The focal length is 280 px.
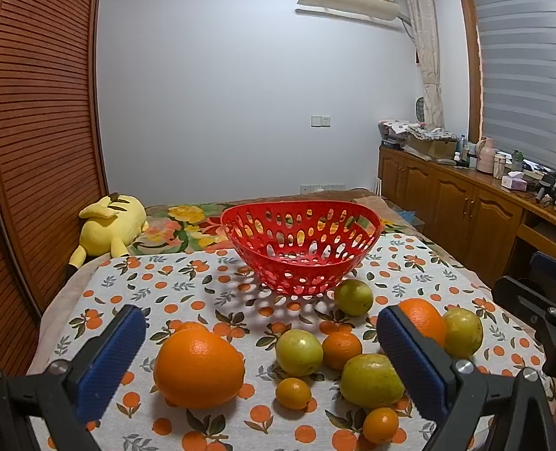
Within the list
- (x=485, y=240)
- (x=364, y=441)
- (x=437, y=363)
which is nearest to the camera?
(x=437, y=363)

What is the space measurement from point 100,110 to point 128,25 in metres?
0.77

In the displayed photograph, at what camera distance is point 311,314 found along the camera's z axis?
0.37 meters

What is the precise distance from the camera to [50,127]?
2.220ft

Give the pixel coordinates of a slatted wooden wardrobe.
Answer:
(18, 132)

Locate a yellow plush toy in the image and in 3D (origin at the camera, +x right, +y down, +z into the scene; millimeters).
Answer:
(110, 227), at (-625, 8, 898)

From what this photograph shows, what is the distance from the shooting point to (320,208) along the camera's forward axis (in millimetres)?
524

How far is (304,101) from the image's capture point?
212.0 cm

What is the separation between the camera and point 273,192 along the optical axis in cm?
239.6

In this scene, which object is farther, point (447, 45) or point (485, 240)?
point (447, 45)

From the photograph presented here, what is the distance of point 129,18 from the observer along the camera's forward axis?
1.52 m

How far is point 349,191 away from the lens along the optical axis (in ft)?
5.70

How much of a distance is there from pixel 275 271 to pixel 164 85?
2.10m

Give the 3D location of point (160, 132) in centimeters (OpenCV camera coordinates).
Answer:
(-94.4, -76.3, 199.4)

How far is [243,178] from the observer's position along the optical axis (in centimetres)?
229.5

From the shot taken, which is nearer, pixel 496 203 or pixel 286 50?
pixel 496 203

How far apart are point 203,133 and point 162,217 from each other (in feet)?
3.33

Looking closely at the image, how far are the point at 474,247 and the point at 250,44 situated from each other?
2.16 metres

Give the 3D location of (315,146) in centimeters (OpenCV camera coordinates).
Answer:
(32.7, -68.1, 229.6)
